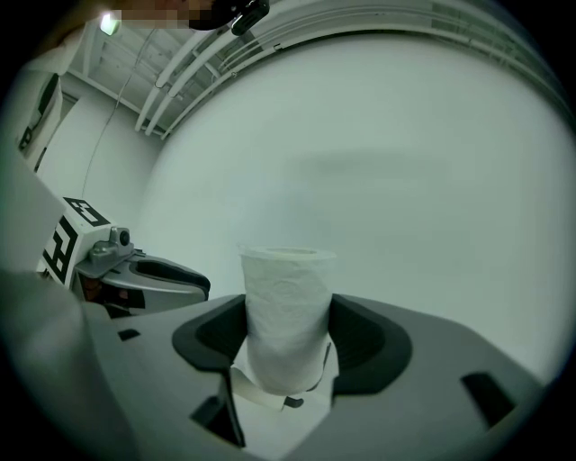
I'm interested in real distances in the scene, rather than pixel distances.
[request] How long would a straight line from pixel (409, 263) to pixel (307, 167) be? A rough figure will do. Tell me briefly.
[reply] The distance of pixel (409, 263) from pixel (307, 167) is about 10 inches.
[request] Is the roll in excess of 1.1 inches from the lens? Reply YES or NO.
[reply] YES
